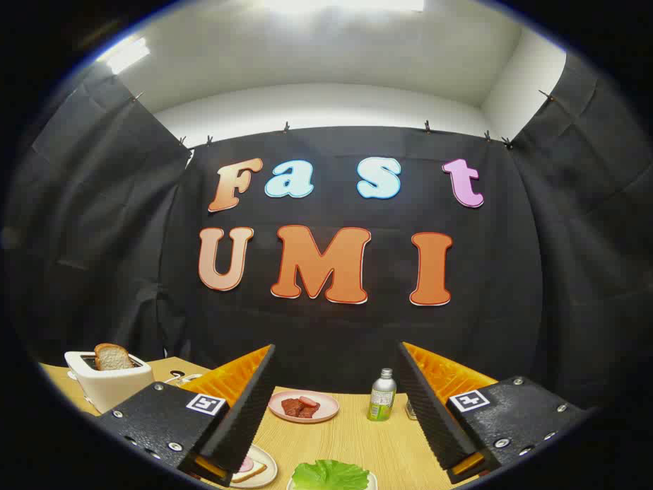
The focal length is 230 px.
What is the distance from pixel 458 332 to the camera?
725 mm

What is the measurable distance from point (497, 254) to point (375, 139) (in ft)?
2.81

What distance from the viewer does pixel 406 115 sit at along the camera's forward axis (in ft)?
5.65

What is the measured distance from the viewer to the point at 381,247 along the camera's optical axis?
0.87 metres

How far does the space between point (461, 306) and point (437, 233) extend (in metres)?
0.35

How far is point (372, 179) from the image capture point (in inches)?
38.22

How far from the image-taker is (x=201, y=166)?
124.3 centimetres

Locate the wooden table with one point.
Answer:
(360,440)

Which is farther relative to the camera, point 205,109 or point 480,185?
point 205,109

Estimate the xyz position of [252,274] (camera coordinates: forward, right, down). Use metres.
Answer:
(0.938, -0.313, 0.141)

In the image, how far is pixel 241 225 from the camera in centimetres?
102.7

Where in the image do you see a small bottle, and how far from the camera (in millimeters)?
[381, 395], 436 millimeters

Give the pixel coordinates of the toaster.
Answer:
(107, 379)

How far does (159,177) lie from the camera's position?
1105 mm

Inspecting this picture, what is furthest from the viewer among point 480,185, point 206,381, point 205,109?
point 205,109

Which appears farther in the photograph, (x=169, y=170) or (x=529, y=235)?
(x=169, y=170)

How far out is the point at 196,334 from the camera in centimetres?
93.8

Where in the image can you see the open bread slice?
[251,472]

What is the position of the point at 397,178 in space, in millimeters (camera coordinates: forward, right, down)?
(956, 311, -340)

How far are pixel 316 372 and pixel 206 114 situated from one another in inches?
106.77

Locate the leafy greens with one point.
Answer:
[331, 478]

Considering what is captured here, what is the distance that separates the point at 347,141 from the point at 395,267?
30.09 inches
